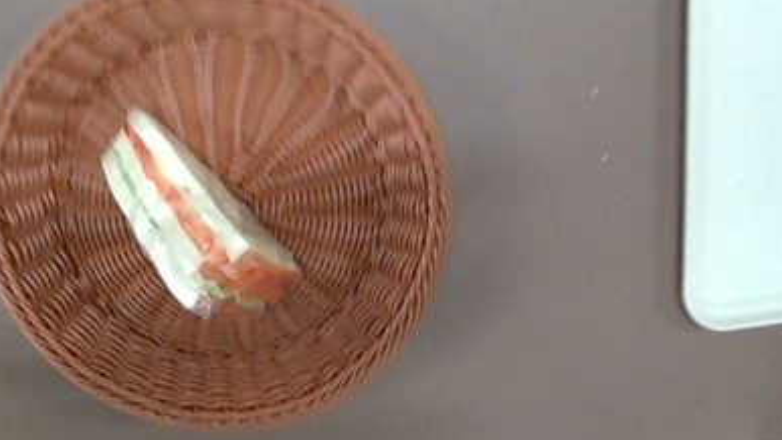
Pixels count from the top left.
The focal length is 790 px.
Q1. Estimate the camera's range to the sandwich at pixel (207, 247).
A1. About 16.7 inches.

